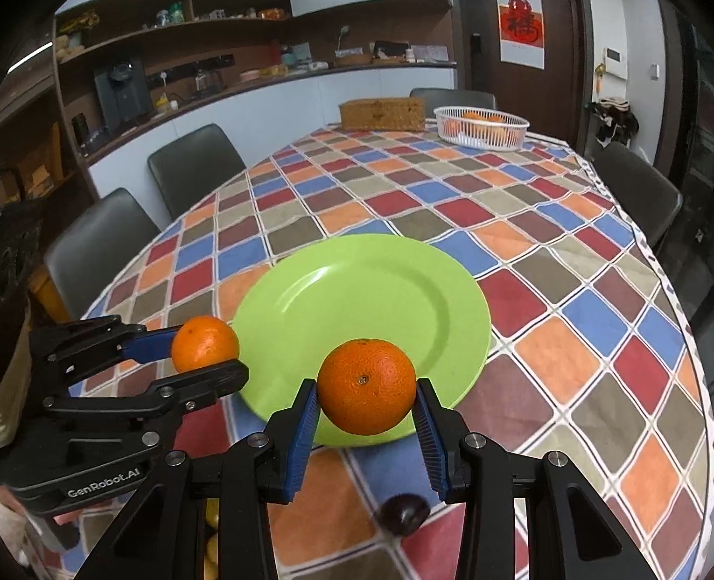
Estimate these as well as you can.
**Measure how far pixel (395, 485) and pixel (477, 230) are from each other. Report lengths in centimetres. Roughly is fine.**
30

**How far into the scene is pixel (448, 527), counting from the camera, in centimetres? Roughly is fine.**
12

**which one is more distant pixel (477, 230) or pixel (287, 458)**
pixel (477, 230)

**Between pixel (586, 152) and pixel (378, 271), which is further from where the shot was taken?**
pixel (586, 152)

**For the log: distance between pixel (586, 152) and pixel (287, 458), in centimetres? Roughly is fine.**
231

**camera to pixel (395, 485) distance pls
Report lengths in centimetres. Roughly is fine.**
15

